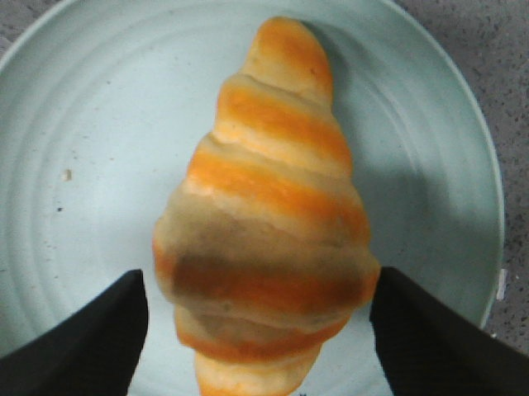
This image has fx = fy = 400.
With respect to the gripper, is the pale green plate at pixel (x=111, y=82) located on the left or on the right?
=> left
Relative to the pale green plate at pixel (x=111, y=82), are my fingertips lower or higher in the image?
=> lower
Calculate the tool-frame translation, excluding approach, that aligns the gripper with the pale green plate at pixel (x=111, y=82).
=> 0.060 metres left, 0.055 metres up
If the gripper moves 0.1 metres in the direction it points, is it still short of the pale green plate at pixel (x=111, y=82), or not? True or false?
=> false
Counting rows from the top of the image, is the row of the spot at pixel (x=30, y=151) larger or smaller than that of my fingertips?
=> smaller
